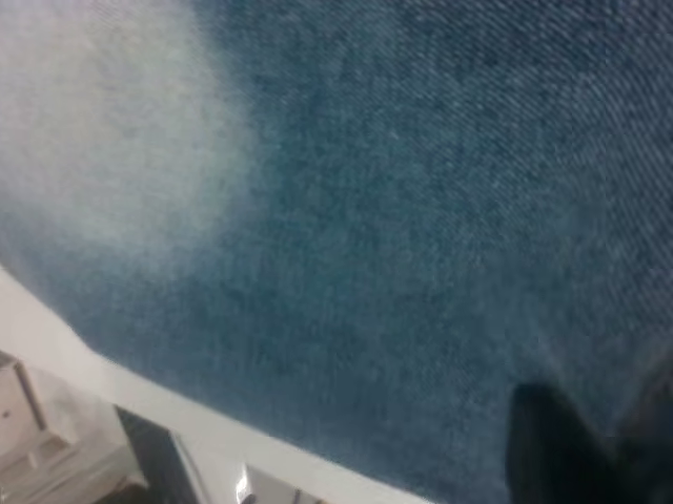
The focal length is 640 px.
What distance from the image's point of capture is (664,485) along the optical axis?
4.23 inches

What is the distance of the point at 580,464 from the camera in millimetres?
94

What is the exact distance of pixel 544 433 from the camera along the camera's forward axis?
0.10 meters

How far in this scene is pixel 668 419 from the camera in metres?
0.11
